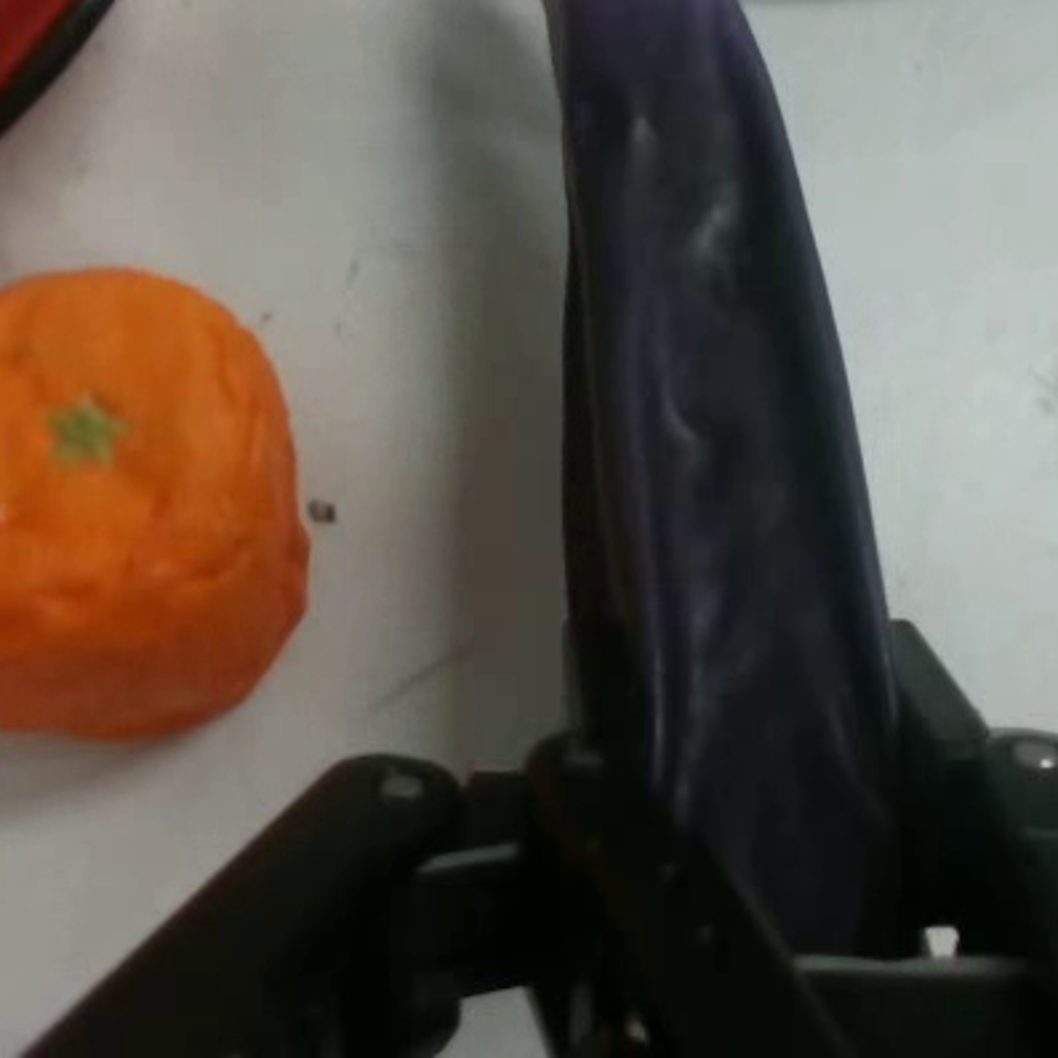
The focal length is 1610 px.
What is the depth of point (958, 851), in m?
0.14
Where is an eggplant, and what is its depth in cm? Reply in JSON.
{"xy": [726, 584], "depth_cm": 16.4}
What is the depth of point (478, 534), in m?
0.24
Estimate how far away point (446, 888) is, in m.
0.13
